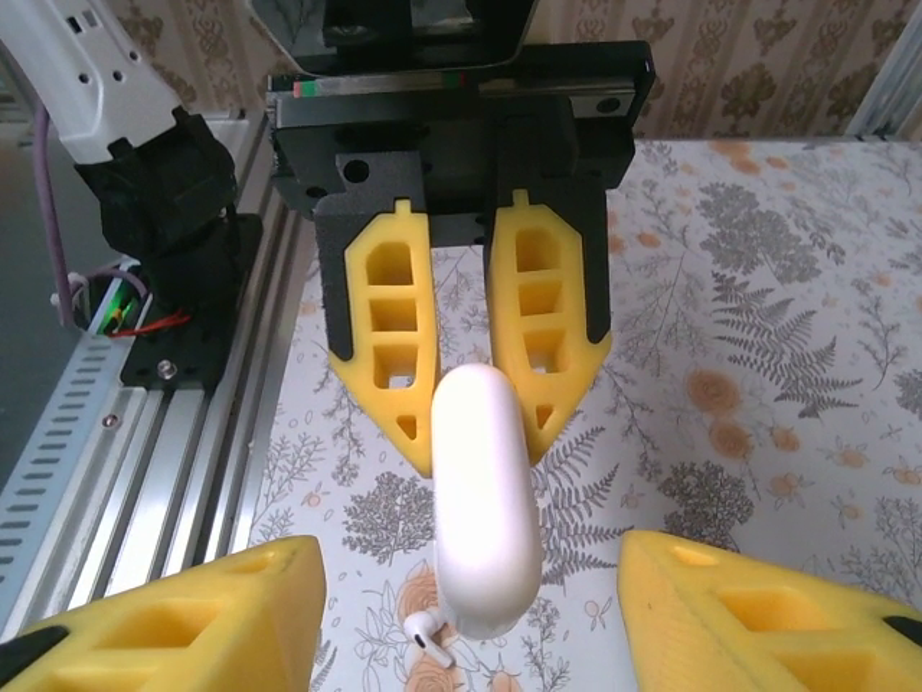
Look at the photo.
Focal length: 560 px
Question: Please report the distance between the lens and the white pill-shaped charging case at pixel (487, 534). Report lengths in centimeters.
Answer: about 10.7 centimeters

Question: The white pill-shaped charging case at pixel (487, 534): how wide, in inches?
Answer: about 0.8 inches

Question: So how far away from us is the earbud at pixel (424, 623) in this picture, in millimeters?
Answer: about 300 millimeters

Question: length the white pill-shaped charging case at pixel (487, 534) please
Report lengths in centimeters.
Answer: about 5.6 centimeters

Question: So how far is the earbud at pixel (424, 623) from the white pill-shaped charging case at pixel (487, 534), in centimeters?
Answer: about 22.5 centimeters

